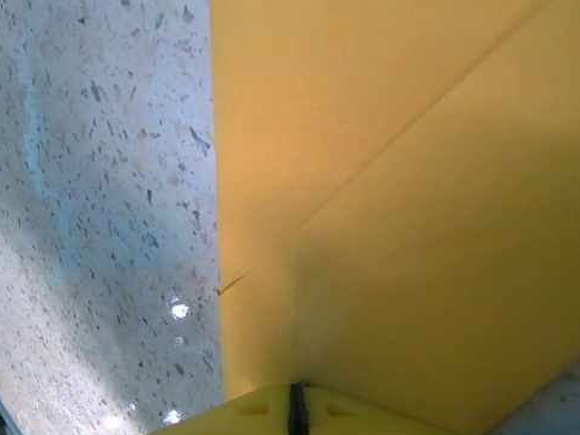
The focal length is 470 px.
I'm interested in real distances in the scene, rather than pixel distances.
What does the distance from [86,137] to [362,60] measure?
8.8cm

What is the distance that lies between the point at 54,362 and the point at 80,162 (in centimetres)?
11.8

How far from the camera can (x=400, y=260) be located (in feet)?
0.228

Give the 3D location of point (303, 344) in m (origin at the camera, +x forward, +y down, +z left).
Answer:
(0.088, 0.024, -0.003)

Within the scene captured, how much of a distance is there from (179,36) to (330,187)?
0.138ft

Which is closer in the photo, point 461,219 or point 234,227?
point 461,219

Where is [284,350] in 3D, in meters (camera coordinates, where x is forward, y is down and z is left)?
(0.092, 0.026, 0.001)

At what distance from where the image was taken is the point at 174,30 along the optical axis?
0.089 metres

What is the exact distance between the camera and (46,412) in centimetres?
24.5

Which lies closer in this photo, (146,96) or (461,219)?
(461,219)

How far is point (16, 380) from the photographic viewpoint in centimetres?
27.4

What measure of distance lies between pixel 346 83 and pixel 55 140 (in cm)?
10.6

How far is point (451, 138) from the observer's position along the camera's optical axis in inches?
2.33

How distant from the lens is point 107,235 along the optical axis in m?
0.133

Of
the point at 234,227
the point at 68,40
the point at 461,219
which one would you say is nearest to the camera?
the point at 461,219

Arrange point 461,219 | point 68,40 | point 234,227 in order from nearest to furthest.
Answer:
point 461,219
point 234,227
point 68,40

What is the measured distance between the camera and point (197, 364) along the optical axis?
11.8 centimetres

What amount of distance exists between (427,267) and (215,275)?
0.165 ft

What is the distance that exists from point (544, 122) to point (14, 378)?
0.312 meters

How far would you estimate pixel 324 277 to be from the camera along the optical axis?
8.0cm

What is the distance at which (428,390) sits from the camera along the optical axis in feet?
0.236

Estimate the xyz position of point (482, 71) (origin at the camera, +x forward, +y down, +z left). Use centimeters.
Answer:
(5.4, -1.7, -2.2)

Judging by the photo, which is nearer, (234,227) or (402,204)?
(402,204)
